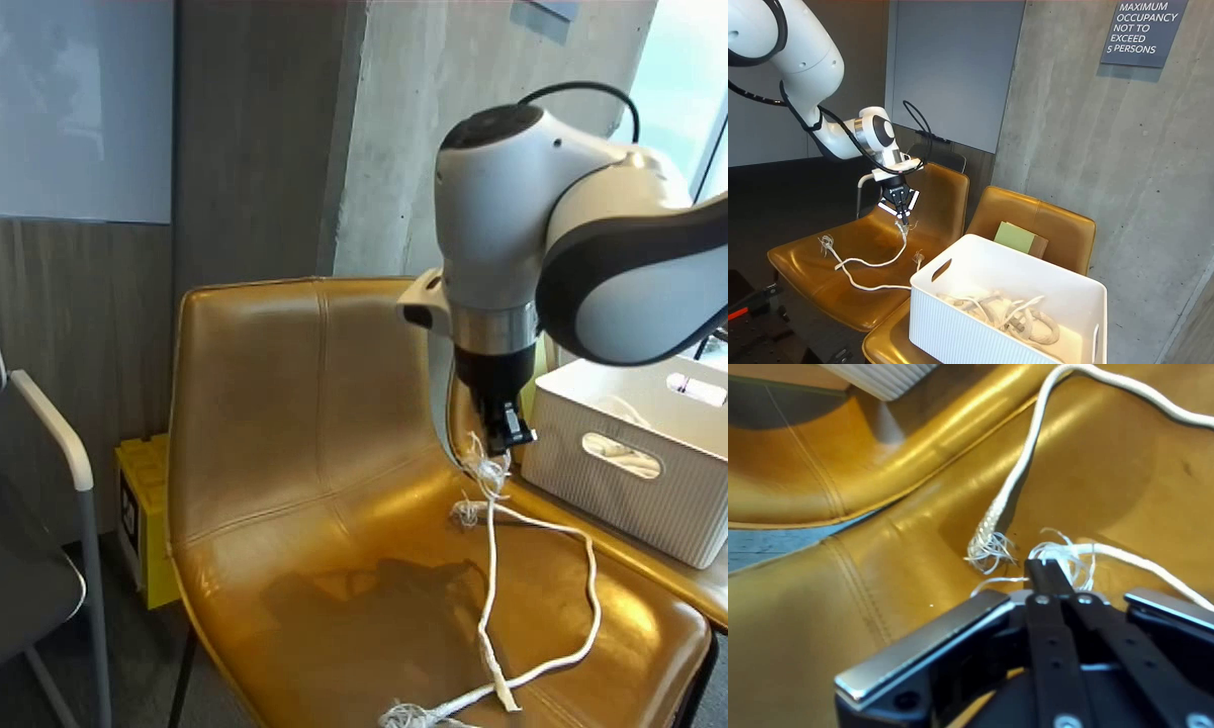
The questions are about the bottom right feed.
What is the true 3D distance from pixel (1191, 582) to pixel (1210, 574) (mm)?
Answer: 14 mm.
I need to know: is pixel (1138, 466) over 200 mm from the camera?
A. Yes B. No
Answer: A
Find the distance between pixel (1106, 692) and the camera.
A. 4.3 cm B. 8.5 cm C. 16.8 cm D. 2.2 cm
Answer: B
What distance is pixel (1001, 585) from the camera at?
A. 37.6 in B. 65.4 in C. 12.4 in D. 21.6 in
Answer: C
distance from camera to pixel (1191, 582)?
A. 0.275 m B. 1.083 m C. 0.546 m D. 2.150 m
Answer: A
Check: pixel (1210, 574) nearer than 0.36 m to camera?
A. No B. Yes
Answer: B
